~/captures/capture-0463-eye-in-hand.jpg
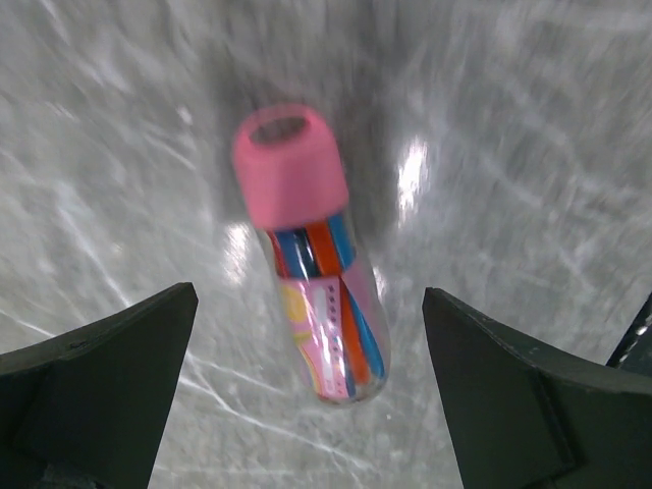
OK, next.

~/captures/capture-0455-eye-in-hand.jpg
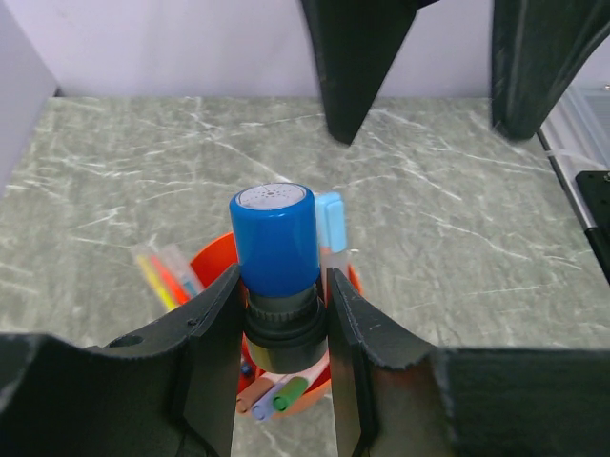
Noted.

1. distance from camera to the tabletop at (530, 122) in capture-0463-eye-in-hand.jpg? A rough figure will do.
Estimated at 18 centimeters.
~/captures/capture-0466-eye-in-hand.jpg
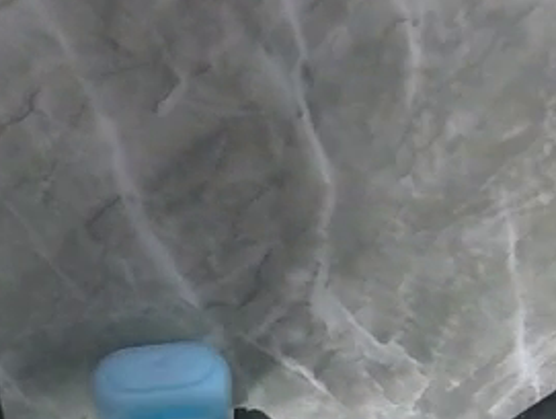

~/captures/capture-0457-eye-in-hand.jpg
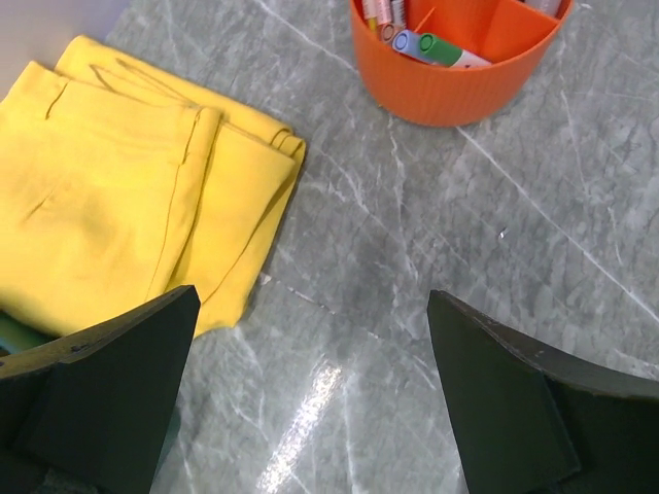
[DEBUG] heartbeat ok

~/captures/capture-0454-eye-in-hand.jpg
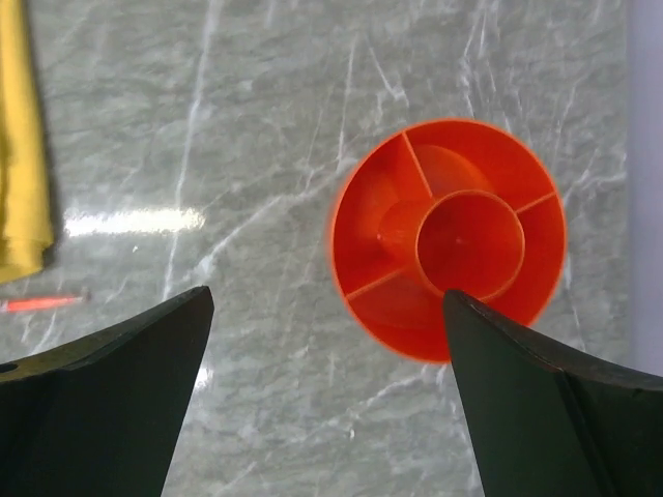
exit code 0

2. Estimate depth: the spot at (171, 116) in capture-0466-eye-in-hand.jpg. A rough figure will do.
Maybe 12 centimeters.
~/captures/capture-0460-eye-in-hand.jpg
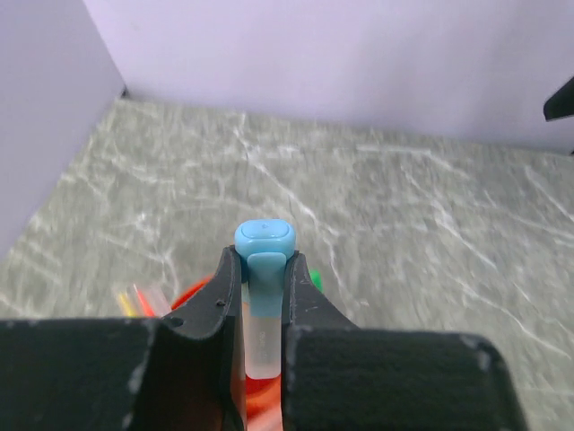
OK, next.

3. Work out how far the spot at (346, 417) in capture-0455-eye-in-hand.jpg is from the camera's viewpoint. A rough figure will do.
Somewhere near 9 centimeters.
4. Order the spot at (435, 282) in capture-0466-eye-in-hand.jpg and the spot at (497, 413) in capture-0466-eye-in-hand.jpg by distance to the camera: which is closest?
The spot at (435, 282) in capture-0466-eye-in-hand.jpg is closest.
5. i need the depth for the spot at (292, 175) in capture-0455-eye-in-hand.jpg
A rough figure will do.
Somewhere near 48 centimeters.
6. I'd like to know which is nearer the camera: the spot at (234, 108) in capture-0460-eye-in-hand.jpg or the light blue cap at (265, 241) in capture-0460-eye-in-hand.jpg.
The light blue cap at (265, 241) in capture-0460-eye-in-hand.jpg, I think.
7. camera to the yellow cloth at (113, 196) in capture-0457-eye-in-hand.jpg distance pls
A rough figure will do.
That's 35 centimeters.
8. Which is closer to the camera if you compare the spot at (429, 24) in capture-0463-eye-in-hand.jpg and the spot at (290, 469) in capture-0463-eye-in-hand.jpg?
That would be the spot at (429, 24) in capture-0463-eye-in-hand.jpg.
